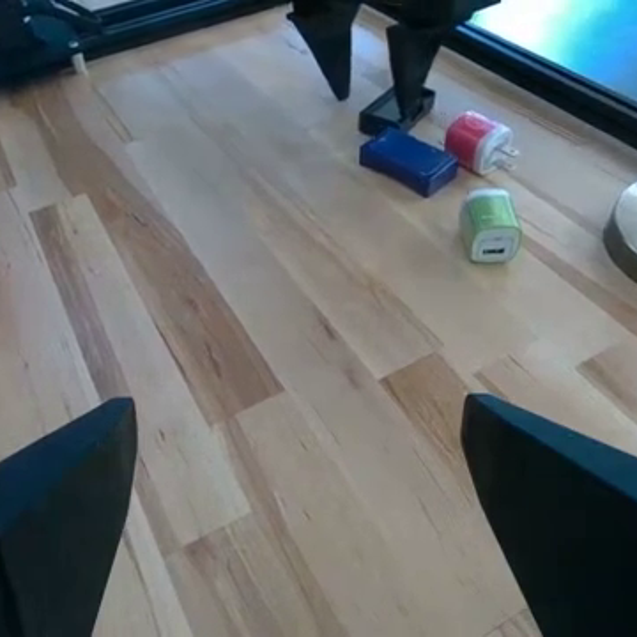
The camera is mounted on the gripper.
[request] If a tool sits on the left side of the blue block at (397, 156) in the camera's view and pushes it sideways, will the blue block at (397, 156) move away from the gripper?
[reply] yes
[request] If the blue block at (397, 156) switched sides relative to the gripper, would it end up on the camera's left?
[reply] yes
